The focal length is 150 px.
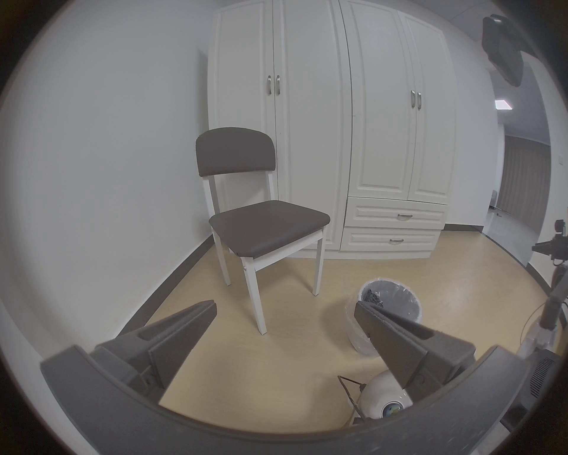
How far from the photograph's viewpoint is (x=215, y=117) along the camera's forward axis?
712 millimetres

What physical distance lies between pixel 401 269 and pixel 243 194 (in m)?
1.16

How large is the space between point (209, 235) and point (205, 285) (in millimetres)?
499

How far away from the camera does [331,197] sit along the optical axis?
33.26 inches

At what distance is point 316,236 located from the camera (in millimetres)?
575

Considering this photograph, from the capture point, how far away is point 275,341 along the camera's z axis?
53.8 cm

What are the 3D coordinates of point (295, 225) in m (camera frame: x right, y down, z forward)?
(0.039, -0.009, 0.503)

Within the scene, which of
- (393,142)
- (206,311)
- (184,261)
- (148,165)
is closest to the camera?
(206,311)

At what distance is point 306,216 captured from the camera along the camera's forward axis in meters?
0.57

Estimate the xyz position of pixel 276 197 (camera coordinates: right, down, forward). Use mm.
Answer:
(-39, -181, 888)

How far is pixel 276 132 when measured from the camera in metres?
0.73

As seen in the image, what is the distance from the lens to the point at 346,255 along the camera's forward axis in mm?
1006

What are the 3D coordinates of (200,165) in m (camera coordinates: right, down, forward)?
(-0.333, -0.253, 0.546)

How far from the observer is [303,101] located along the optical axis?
2.102 ft

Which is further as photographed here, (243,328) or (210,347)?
(243,328)

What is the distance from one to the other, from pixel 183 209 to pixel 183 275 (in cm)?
42.5

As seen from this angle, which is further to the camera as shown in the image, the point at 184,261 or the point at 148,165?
the point at 184,261

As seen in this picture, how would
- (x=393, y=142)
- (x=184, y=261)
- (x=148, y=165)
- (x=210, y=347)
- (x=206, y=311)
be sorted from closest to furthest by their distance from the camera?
1. (x=206, y=311)
2. (x=210, y=347)
3. (x=148, y=165)
4. (x=393, y=142)
5. (x=184, y=261)

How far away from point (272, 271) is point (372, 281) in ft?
1.94

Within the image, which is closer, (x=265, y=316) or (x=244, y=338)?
(x=244, y=338)

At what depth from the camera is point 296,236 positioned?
18.36 inches

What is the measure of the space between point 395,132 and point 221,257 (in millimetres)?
1148

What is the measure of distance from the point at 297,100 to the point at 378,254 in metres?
1.08
